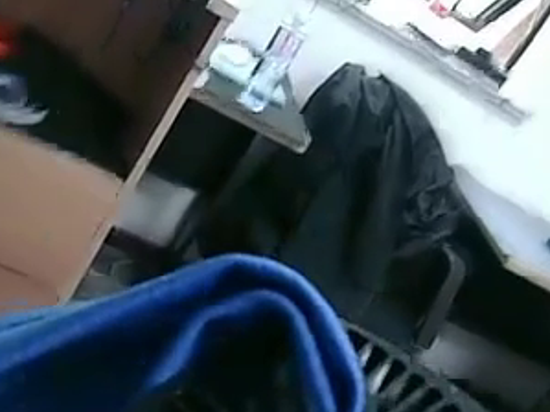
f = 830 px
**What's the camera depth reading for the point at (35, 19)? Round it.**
1.6 m

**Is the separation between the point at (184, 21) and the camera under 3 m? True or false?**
true

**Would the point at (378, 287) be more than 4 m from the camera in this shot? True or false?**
false

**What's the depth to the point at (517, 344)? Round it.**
2.4 m

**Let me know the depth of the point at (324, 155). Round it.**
2.2 m

